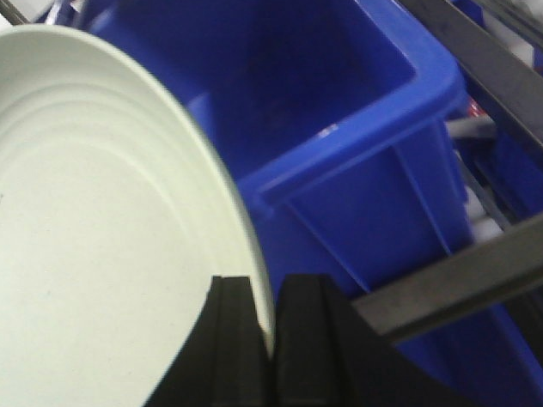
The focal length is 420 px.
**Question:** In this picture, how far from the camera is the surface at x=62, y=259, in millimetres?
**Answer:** About 174 millimetres.

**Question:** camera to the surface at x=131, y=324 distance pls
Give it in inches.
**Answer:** It's 6.3 inches away.

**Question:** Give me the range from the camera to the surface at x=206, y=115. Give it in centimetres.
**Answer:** Looks like 62.5 centimetres.

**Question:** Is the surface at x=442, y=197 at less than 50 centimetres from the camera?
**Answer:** yes

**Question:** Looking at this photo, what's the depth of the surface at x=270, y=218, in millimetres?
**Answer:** The camera is 230 millimetres from the surface at x=270, y=218.

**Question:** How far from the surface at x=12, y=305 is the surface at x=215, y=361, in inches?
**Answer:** About 5.7 inches, straight-line.

